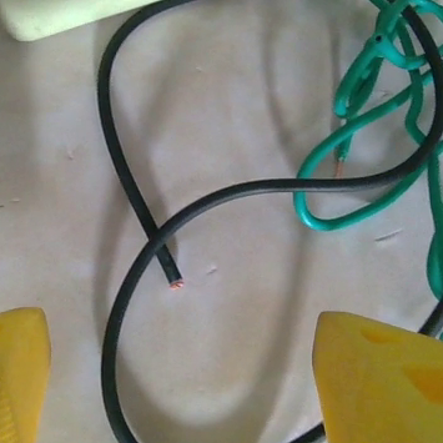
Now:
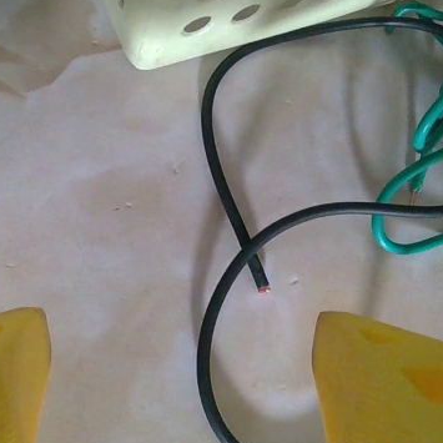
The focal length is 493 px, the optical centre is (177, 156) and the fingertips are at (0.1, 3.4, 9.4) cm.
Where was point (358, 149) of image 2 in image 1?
[279, 118]
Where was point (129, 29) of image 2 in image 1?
out of view
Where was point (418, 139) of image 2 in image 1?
[339, 103]
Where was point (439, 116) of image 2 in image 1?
[363, 76]
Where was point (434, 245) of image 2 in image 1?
[362, 217]
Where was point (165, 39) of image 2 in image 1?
[38, 3]
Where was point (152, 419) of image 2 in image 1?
out of view
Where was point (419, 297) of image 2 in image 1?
[349, 275]
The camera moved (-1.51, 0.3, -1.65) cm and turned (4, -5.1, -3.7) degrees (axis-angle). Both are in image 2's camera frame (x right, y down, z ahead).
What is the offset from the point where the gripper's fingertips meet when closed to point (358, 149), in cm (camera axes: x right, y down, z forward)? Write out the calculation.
In image 1: (279, 118)
Lens distortion: small
Corrected for the turn = (279, 118) rotated by (-4, 5.1, 3.7) degrees = (327, 160)
Shift in x = 327 - 358 = -31 px
Pixels from centre = 327 - 177 = 150 px
Depth = (focal length · move right - pixels from centre · move ahead) / shift = (493 · (-1.51) - 150 · (-1.65)) / (-31) = (-744.43 - (-247.5)) / (-31) = -496.93 / (-31) = 16.0 cm
Right of the camera = (x - centre x) · depth / focal length = (358 - 177) · 16.0 / 493 = 5.9 cm
Down from the camera = (y - centre y) · depth / focal length = (149 - 156) · 16.0 / 493 = -0.2 cm
Offset = (right, down, depth) - fingertips = (5.9, -0.2, 16.0) - (0.1, 3.4, 9.4) = (5.8, -3.6, 6.6) cm
Between the fingers? no
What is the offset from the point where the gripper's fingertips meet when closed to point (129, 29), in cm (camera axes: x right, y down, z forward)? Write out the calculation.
In image 1: out of view, so can't triangulate
Depth ≈ 12.6 cm
Right of the camera = (x - centre x) · depth / focal length = (129 - 177) · 12.6 / 493 = -1.2 cm
Down from the camera = (y - centre y) · depth / focal length = (29 - 156) · 12.6 / 493 = -3.2 cm
Offset = (right, down, depth) - fingertips = (-1.2, -3.2, 12.6) - (0.1, 3.4, 9.4) = (-1.3, -6.6, 3.2) cm
Between the fingers? no
